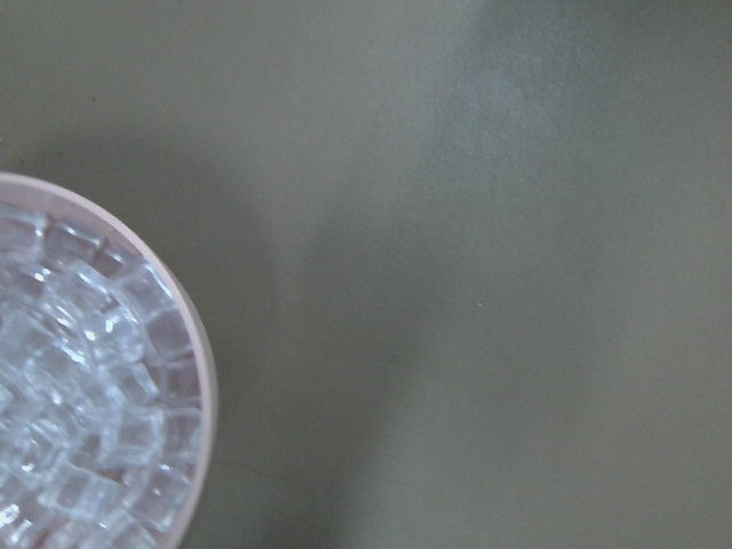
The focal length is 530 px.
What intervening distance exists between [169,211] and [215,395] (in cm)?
13.2

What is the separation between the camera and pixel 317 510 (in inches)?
11.96

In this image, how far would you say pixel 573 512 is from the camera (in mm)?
302

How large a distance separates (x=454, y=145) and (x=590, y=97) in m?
0.09

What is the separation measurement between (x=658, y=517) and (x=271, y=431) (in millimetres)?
227

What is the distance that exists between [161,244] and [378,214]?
131mm

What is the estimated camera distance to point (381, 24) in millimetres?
329

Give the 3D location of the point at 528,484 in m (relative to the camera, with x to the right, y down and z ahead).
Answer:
(0.093, 0.122, 0.304)

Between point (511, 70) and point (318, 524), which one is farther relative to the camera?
point (511, 70)

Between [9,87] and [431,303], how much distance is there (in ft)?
0.96

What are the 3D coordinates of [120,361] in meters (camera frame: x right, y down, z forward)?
(-0.118, 0.043, 0.253)

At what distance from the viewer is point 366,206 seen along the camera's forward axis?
0.32m

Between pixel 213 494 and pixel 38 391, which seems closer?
pixel 38 391

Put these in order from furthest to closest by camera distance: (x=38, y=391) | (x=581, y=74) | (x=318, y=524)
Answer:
(x=581, y=74), (x=318, y=524), (x=38, y=391)

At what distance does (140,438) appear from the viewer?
249 mm

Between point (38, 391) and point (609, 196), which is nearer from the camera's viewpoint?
point (38, 391)

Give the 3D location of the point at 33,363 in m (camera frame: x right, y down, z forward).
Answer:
(-0.159, 0.043, 0.251)

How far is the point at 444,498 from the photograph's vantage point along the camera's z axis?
0.30m

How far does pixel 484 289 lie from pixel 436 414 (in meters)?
0.08

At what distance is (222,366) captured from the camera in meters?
0.31

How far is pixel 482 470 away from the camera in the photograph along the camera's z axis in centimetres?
30.5

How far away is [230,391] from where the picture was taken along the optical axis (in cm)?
31.1

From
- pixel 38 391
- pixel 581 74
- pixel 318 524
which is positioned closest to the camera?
pixel 38 391
